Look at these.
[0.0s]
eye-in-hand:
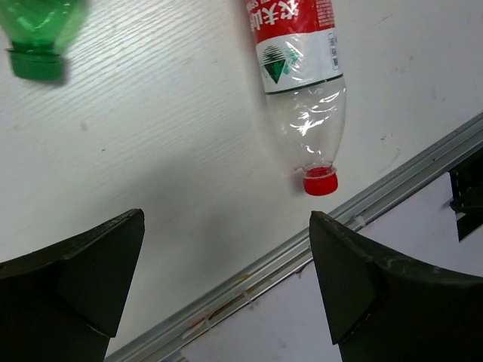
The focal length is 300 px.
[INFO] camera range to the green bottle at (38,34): 199 millimeters
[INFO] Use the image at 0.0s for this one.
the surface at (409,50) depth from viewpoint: 307 millimeters
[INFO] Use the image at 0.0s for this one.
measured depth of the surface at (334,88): 235 millimeters
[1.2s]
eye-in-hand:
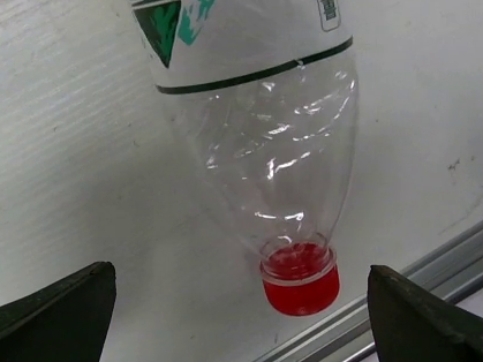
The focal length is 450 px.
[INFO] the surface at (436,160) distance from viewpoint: 225 millimeters
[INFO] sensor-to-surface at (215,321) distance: 222 millimeters
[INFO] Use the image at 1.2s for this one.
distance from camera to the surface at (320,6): 180 millimeters
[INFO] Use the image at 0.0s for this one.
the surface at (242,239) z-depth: 310 millimeters
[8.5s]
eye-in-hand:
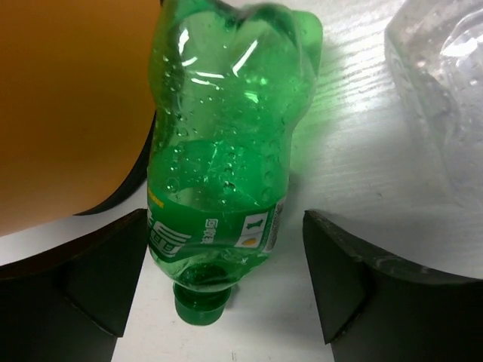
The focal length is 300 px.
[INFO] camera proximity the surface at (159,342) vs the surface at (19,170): the surface at (19,170)
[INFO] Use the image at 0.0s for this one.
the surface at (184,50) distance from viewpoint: 248 millimeters
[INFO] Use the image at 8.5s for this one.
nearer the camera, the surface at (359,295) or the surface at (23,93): the surface at (359,295)
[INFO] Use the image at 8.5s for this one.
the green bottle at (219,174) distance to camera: 105 millimeters
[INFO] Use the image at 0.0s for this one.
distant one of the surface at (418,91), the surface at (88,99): the surface at (418,91)
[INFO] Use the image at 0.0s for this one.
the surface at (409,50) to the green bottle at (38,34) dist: 336 millimeters
